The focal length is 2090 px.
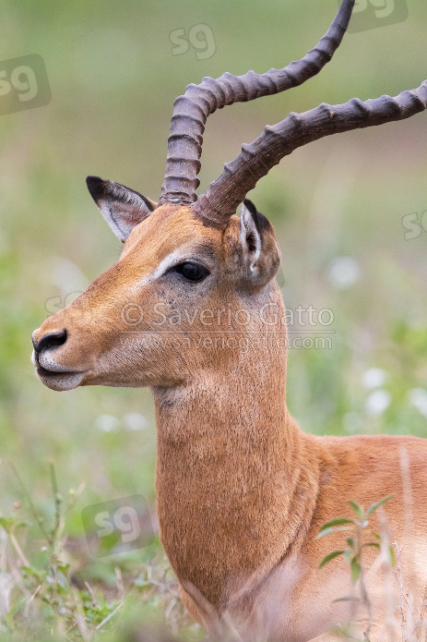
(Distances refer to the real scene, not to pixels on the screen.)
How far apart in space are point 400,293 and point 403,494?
9.86 m

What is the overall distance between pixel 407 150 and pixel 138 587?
23.3 meters

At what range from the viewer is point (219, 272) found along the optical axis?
31.3 ft

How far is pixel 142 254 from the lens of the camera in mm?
9503

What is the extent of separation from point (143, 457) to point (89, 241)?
30.4 feet

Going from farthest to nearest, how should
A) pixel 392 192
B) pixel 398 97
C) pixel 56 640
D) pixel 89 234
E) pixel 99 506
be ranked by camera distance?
pixel 392 192 > pixel 89 234 > pixel 99 506 > pixel 398 97 > pixel 56 640

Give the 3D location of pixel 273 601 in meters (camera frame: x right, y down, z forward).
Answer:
(0.26, 1.23, 9.16)

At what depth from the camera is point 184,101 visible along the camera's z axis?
34.3 feet

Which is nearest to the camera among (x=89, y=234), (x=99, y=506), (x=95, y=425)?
(x=99, y=506)

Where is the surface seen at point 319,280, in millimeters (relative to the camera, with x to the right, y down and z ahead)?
(1056, -404, 20776)

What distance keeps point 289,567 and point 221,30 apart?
30.3 meters

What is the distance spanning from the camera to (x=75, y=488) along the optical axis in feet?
48.7

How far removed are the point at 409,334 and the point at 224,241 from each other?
654 cm

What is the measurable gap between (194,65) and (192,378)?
27943 millimetres

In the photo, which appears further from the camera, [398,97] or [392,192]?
[392,192]

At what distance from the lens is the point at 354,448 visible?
10.5 m

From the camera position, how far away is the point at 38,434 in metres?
16.7

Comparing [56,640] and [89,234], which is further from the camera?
[89,234]

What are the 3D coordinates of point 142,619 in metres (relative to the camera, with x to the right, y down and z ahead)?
(-0.26, 1.11, 7.76)

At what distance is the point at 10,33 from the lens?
96.6 feet

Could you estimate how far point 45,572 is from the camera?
1079 cm

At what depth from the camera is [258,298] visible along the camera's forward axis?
32.1 feet

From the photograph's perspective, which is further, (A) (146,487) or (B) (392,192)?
(B) (392,192)
